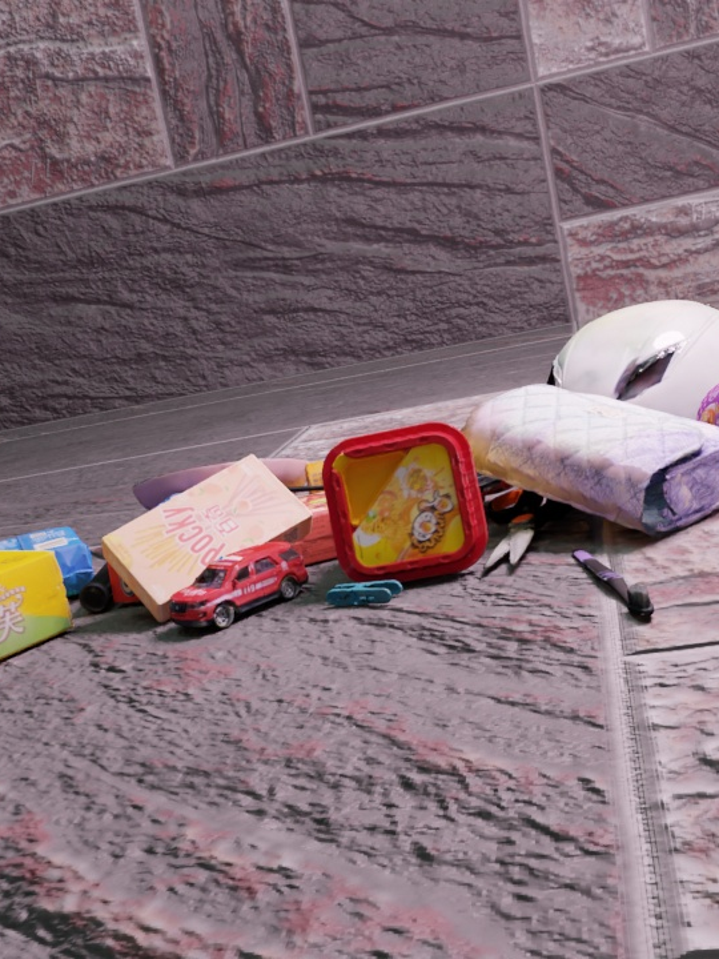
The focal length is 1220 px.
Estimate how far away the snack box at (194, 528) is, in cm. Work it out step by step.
Edges: (125, 583), (284, 483)
Physical span across the line of sight ≈ 15.5 cm
Span in pixels = √((284 − 125)² + (583 − 483)²) = 188 px
Distance from the camera = focal length × physical span ÷ span in pixels = 1220 × 15.5 ÷ 188 = 100.6 cm
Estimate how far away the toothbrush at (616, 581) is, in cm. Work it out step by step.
Edges: (579, 549), (651, 615)
Physical span across the line of sight ≈ 6.5 cm
Span in pixels = √((651 − 579)² + (615 − 549)²) = 98 px
Distance from the camera = focal length × physical span ÷ span in pixels = 1220 × 6.5 ÷ 98 = 80.9 cm
